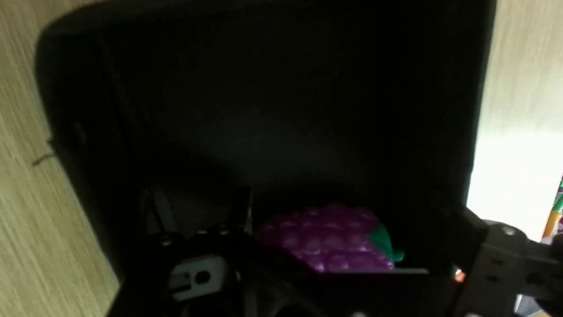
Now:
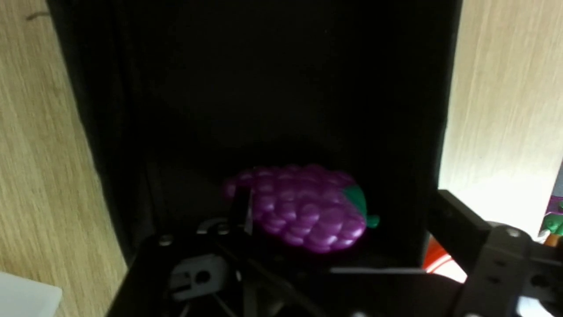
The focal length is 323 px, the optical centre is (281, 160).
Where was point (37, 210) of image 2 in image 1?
[81, 299]
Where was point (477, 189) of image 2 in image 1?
[490, 200]
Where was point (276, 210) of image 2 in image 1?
hidden
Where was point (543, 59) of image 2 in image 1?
[551, 75]
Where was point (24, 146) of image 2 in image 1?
[62, 245]
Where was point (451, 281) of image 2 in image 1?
on the gripper
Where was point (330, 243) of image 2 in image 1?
hidden
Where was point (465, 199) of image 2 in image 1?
[479, 212]
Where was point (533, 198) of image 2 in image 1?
[540, 199]
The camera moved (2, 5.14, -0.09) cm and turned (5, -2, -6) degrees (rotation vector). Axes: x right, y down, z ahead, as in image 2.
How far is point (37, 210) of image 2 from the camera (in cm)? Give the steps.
In image 1: (81, 299)
Lens distortion: small
Without the rotation = (81, 299) rotated by (-5, 2, 6) degrees = (74, 308)
Shift in y = 308 - 210 = 98 px
Pixels from centre = 308 - 160 = 148 px
Depth = (focal length · move down - pixels from centre · move ahead) / shift = (323 · 5.14 - 148 · (-0.09)) / 98 = (1660.22 - (-13.32)) / 98 = 1673.54 / 98 = 17.1 cm
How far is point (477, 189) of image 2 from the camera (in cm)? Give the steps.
In image 1: (490, 200)
Lens distortion: small
Without the rotation = (490, 200) rotated by (-5, 2, 6) degrees = (503, 254)
Shift in y = 254 - 189 = 65 px
Pixels from centre = 254 - 160 = 94 px
Depth = (focal length · move down - pixels from centre · move ahead) / shift = (323 · 5.14 - 94 · (-0.09)) / 65 = (1660.22 - (-8.46)) / 65 = 1668.68 / 65 = 25.7 cm
